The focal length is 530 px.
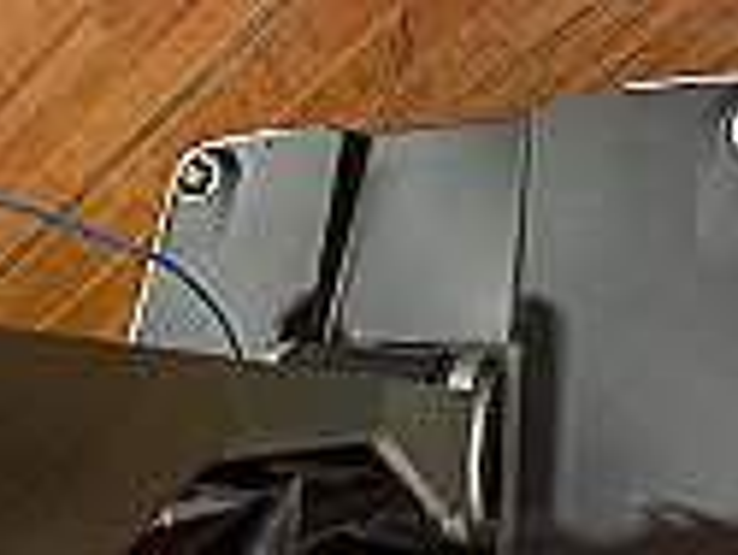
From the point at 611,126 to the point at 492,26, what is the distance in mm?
402

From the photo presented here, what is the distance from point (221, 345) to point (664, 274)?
0.400 m

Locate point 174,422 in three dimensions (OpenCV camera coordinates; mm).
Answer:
(-58, 43, 160)

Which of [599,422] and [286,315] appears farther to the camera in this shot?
[286,315]

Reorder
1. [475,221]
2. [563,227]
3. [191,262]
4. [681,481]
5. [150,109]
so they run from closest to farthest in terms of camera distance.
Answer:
1. [681,481]
2. [563,227]
3. [475,221]
4. [191,262]
5. [150,109]

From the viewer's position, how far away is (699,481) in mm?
352

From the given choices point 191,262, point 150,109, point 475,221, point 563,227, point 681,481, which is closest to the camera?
point 681,481

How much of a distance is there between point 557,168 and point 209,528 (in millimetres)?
400

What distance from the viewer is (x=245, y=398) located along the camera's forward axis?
18.6cm

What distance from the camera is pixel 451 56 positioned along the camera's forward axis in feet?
2.584

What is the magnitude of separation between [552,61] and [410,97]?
0.211 metres

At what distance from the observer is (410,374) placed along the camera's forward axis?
0.344 metres

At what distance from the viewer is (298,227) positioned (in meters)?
0.531

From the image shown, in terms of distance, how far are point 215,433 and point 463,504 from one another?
20.3 centimetres

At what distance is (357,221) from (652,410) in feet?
1.017

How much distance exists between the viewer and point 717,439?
35.5 centimetres

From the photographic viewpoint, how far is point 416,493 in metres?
0.293

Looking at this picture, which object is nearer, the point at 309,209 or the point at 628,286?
the point at 628,286

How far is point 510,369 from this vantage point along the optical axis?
369 millimetres

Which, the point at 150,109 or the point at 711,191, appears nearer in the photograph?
the point at 711,191

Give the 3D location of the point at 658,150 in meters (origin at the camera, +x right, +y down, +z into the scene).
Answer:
(0.227, -0.100, 0.410)

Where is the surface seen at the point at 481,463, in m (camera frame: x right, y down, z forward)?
(0.070, 0.116, 0.329)

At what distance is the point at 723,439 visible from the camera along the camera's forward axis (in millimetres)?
354
